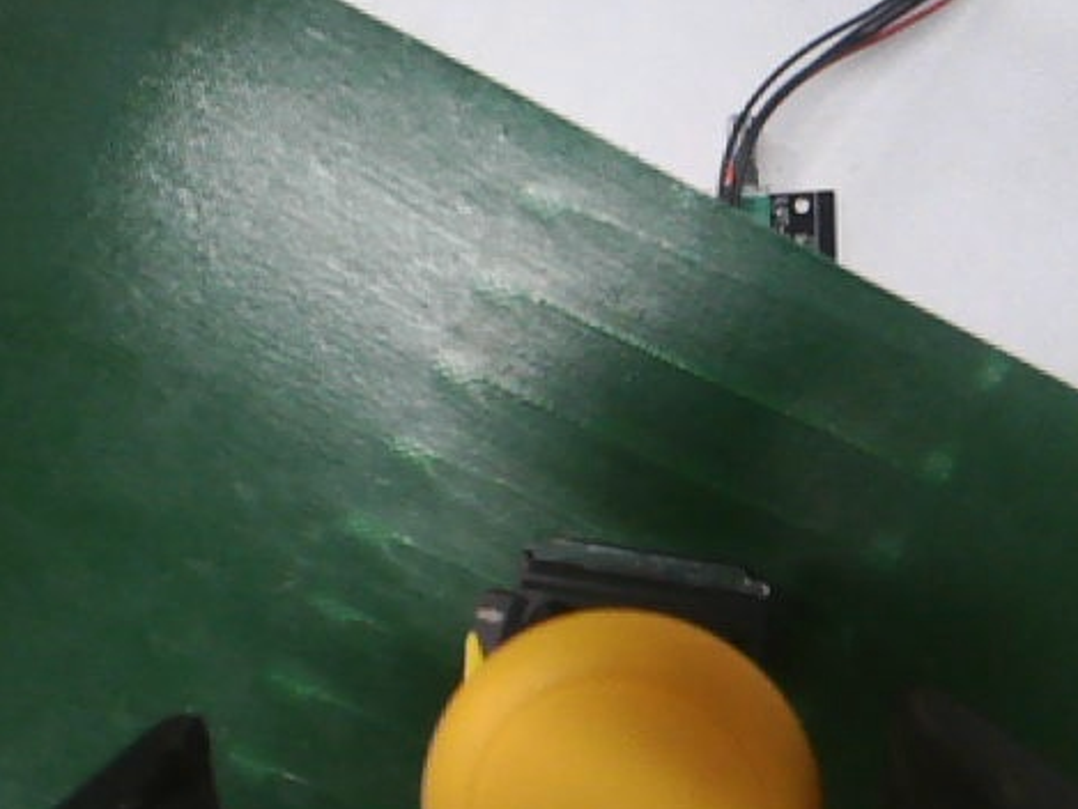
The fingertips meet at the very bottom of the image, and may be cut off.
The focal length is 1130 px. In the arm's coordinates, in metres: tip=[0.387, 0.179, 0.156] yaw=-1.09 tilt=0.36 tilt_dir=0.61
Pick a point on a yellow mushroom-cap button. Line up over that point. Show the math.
Yellow mushroom-cap button: at (626, 798)
Going straight down, the gripper lands at: (569, 793)
Gap right in the image ≈ 0.006 m
Gap up in the image ≈ 0.003 m
Image right, in the arm's axes = (cos(yaw), sin(yaw)) = (cos(-1.09), sin(-1.09)) = (0.462, -0.887)
Image up, in the arm's axes = (-sin(yaw), cos(yaw)) = (0.887, 0.462)
Move = gap right * image right + gap up * image up = 0.006 * (0.462, -0.887) + 0.003 * (0.887, 0.462) = (0.005, -0.004) m
Goal = tip + move = (0.387, 0.179) + (0.005, -0.004) = (0.392, 0.175) m
Length of the move = sqrt(0.005^2 + (-0.004)^2) = 0.006 m
Already lined up (within 0.02 m)? 0.006 < 0.02, so yes
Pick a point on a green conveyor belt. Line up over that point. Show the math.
Green conveyor belt: at (233, 320)
Going straight down, the gripper lands at: (569, 793)
Gap right in the image ≈ -0.056 m
Gap up in the image ≈ 0.060 m
Image right, in the arm's axes = (cos(yaw), sin(yaw)) = (cos(-1.09), sin(-1.09)) = (0.462, -0.887)
Image up, in the arm's axes = (-sin(yaw), cos(yaw)) = (0.887, 0.462)
Move = gap right * image right + gap up * image up = -0.056 * (0.462, -0.887) + 0.060 * (0.887, 0.462) = (0.027, 0.077) m
Goal = tip + move = (0.387, 0.179) + (0.027, 0.077) = (0.414, 0.256) m
Length of the move = sqrt(0.027^2 + 0.077^2) = 0.082 m
Already lined up (within 0.02 m)? 0.082 >= 0.02, so no
